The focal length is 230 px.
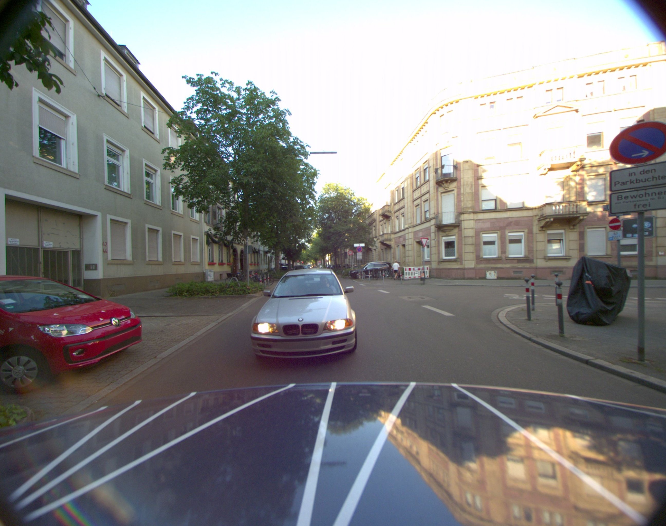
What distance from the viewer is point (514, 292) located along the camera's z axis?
1162 centimetres

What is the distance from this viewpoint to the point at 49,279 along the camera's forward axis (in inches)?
350

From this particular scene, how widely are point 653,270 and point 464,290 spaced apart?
12930 millimetres

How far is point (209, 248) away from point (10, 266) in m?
14.2

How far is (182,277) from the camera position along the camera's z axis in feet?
55.4

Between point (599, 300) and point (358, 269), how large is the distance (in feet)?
63.4

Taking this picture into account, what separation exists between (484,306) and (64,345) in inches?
419

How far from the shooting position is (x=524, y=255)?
669 inches

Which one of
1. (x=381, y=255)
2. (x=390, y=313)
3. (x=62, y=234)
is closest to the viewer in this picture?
(x=390, y=313)

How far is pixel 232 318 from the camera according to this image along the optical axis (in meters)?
7.72

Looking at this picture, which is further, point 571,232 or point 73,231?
point 571,232

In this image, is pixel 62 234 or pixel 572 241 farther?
pixel 572 241

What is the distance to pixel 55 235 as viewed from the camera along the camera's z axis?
915 cm

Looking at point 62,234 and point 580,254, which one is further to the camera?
point 580,254

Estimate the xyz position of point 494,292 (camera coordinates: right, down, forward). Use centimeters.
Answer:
(799, 136, 1165)

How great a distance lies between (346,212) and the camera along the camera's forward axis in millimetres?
36448

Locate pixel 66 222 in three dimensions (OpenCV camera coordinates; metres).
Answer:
(-10.96, -1.77, 9.56)

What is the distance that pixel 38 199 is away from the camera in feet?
26.5

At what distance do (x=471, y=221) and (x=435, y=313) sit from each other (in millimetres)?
13260

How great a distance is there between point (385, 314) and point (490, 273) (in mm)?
14212

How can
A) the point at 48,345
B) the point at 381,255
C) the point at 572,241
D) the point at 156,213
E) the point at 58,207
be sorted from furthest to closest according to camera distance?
the point at 381,255 → the point at 572,241 → the point at 156,213 → the point at 58,207 → the point at 48,345

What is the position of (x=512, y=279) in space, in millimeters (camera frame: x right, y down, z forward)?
(12975, 1027, 17020)

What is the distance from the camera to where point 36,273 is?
8.49 m
